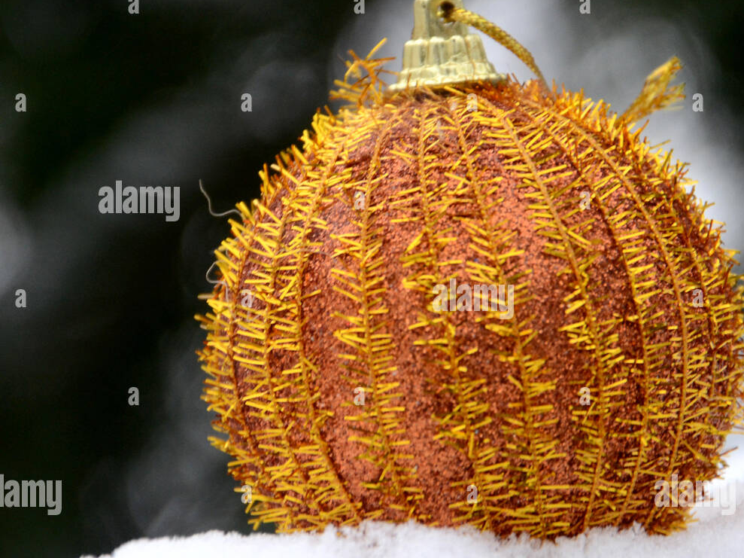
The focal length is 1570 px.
<question>I'd like to know the distance between the ornament cap @ 442,49 and the yellow thread strand @ 493,33.</question>
<answer>7 mm</answer>
<question>Tell me how far into the scene the christmas ornament ball @ 476,309 sits, measured from the camera.
A: 830 mm B: 385 mm C: 179 mm D: 83 mm</question>
<answer>C: 179 mm</answer>
